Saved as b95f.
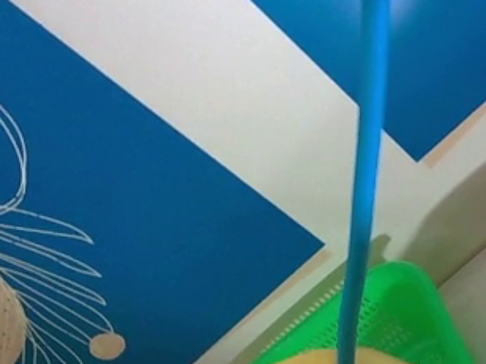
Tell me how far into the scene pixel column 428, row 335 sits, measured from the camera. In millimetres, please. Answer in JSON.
{"estimate_mm": 603}
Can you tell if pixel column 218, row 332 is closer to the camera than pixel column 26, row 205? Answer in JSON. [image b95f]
{"estimate": false}
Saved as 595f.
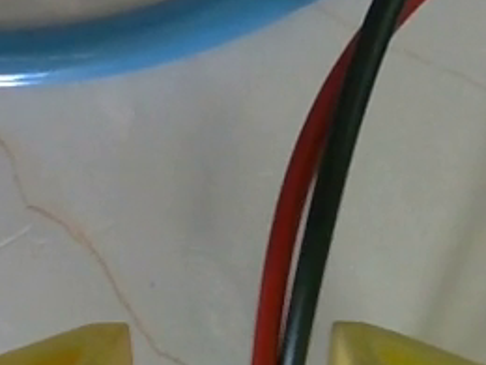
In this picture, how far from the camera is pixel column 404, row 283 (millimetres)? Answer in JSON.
{"estimate_mm": 112}
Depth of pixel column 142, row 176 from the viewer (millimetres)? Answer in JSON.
{"estimate_mm": 111}
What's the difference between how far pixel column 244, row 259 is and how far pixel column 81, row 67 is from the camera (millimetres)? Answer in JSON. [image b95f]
{"estimate_mm": 115}
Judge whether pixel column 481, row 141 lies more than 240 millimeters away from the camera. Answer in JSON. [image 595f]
{"estimate": false}
